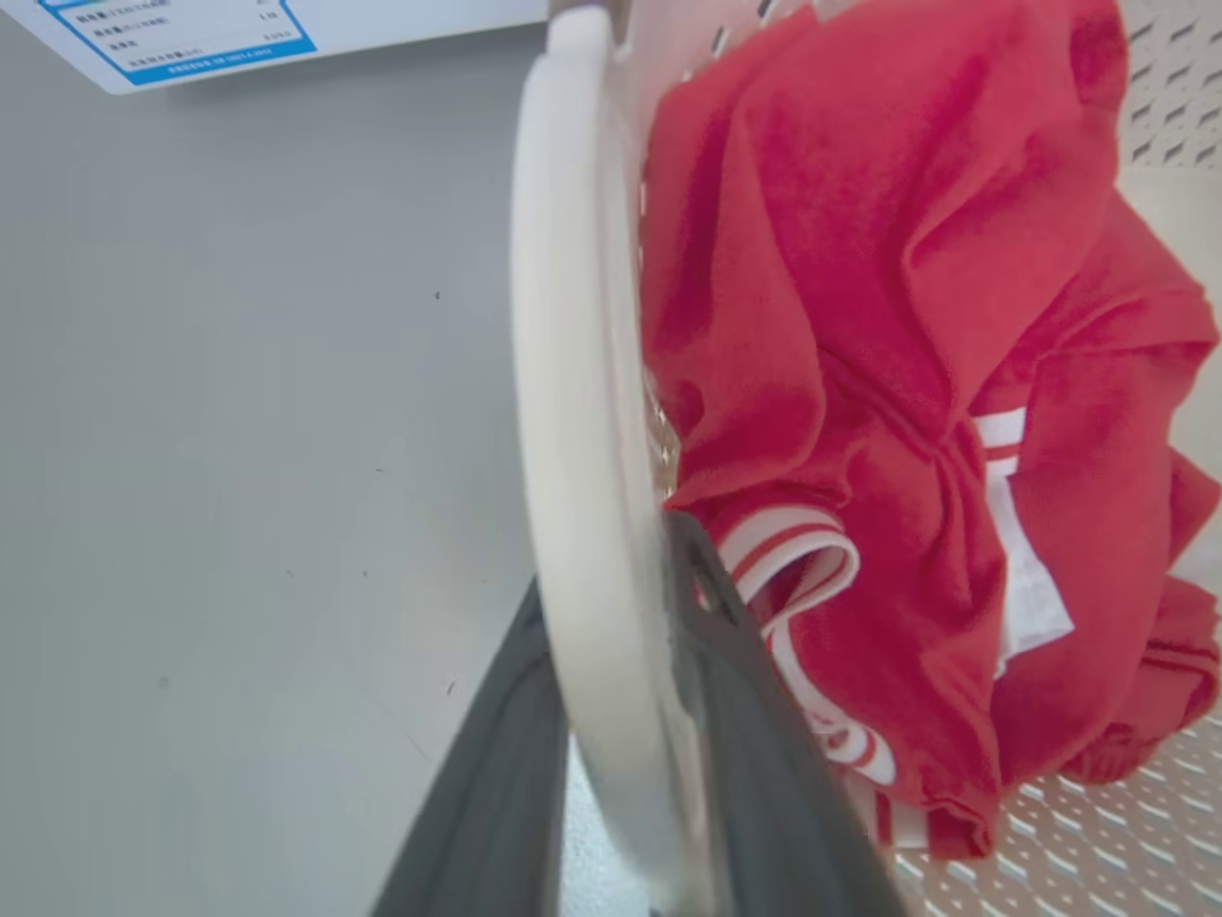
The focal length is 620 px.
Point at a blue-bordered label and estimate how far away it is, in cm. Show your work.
Position in the image: (166, 40)
Edge pixels: (85, 42), (312, 42)
Size in pixels = 312 − 85 = 227 px
Actual size ≈ 7.3 cm
Distance = focal length × actual size / size in pixels = 620 × 7.3 / 227 = 19.9 cm
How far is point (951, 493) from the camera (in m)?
0.15
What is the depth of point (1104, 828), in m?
0.15
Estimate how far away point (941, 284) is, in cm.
13.1
